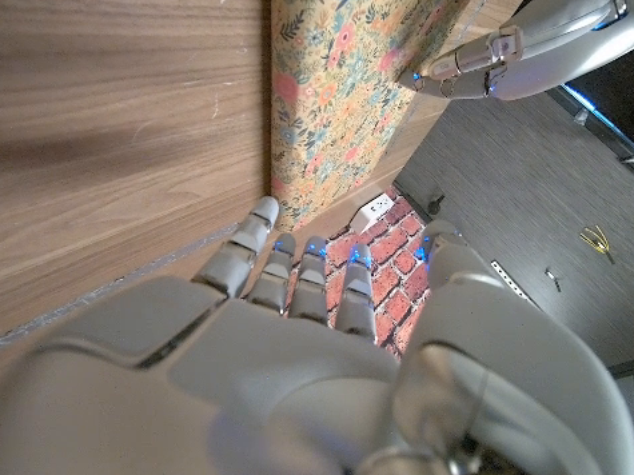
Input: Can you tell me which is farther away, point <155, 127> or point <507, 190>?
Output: That would be point <507, 190>.
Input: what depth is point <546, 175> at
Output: Somewhere near 1.536m.
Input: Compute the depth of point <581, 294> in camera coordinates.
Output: 1.604m.
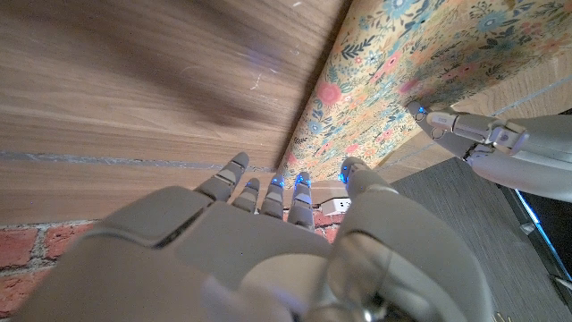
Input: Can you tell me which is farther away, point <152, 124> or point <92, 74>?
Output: That would be point <152, 124>.
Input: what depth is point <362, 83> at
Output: Somewhere near 0.180m.
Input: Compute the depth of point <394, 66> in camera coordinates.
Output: 0.186m.
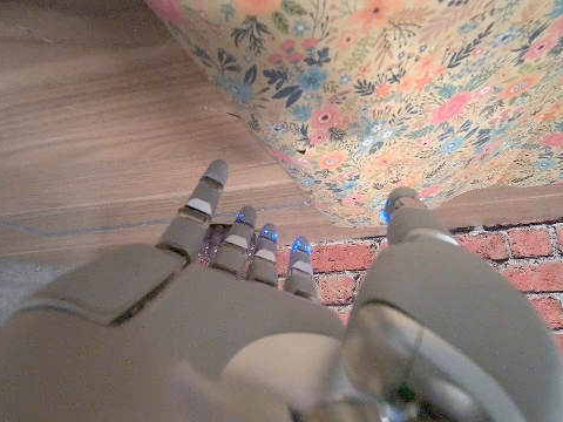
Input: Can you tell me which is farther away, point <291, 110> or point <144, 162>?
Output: That would be point <144, 162>.
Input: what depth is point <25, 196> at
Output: Somewhere near 0.300m.
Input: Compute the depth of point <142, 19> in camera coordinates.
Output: 0.132m.
